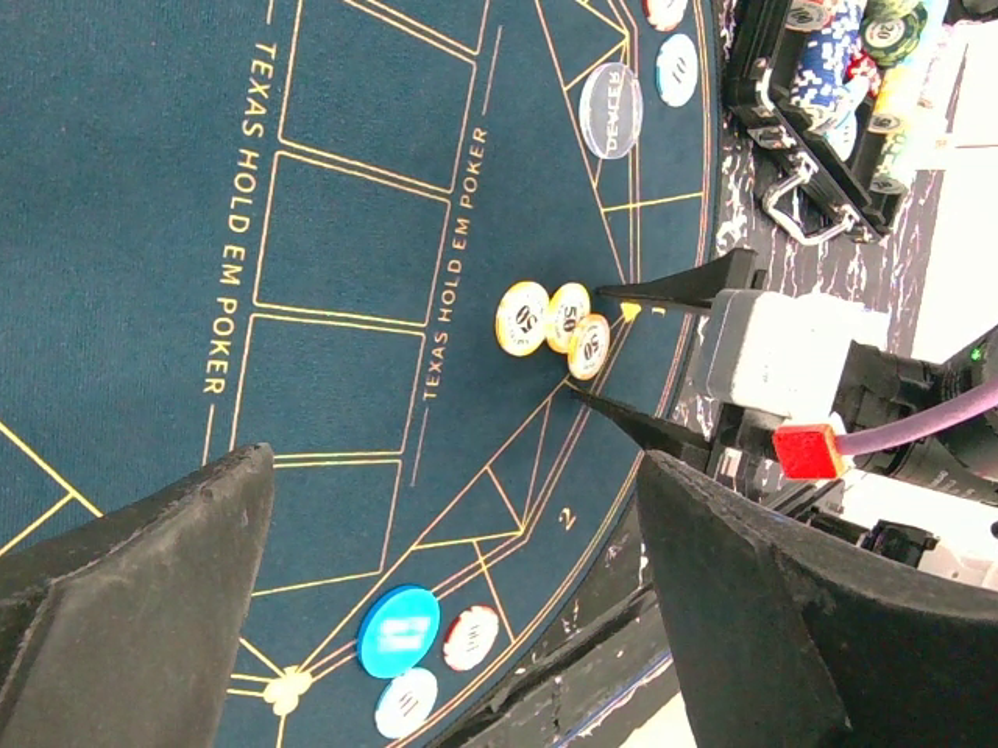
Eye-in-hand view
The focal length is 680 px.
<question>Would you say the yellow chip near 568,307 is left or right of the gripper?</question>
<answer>right</answer>
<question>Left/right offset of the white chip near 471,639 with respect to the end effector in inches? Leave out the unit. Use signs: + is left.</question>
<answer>-0.3</answer>
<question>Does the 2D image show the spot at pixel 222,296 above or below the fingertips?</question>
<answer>above</answer>
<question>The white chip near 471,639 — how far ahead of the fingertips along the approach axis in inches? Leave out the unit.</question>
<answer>2.1</answer>
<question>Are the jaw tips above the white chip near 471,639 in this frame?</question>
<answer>yes</answer>
